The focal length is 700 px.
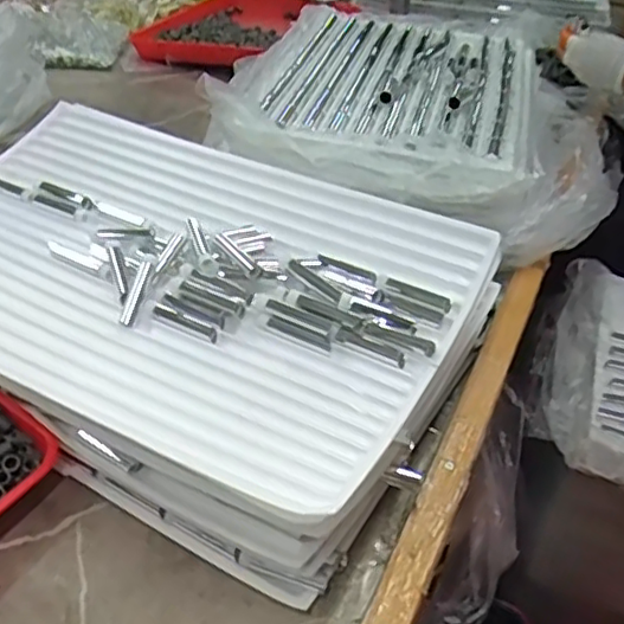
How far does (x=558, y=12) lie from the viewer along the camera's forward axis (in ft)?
4.153

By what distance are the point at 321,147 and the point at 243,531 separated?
423mm

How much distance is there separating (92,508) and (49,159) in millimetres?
377

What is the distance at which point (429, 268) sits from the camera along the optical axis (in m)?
0.589

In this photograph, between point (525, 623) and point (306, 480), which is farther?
point (525, 623)

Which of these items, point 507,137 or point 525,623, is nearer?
point 507,137

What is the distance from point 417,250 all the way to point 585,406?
0.383 metres

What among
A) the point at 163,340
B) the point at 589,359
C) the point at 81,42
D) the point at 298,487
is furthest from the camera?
the point at 81,42

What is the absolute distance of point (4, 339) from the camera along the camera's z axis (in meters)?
0.508

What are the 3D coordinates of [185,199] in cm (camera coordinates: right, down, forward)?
(-12.1, -10.7, 67.1)

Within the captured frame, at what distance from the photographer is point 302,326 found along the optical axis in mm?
537

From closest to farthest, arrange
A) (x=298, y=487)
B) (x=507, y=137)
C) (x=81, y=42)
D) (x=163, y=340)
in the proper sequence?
(x=298, y=487), (x=163, y=340), (x=507, y=137), (x=81, y=42)

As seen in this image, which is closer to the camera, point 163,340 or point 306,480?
point 306,480

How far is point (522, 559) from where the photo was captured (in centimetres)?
101.5

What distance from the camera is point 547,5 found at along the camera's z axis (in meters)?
1.311

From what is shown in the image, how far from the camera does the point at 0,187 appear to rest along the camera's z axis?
0.683m

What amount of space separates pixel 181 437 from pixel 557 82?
3.096ft

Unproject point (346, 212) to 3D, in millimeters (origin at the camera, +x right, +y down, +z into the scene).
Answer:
(31, -90, 634)

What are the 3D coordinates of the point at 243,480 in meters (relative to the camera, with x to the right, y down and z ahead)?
(-0.040, 0.098, 0.412)

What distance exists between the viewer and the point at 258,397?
48.4 cm

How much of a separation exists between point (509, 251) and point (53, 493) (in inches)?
19.28

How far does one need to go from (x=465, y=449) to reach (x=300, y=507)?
20.0 cm

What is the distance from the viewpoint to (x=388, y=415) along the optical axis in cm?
48.1
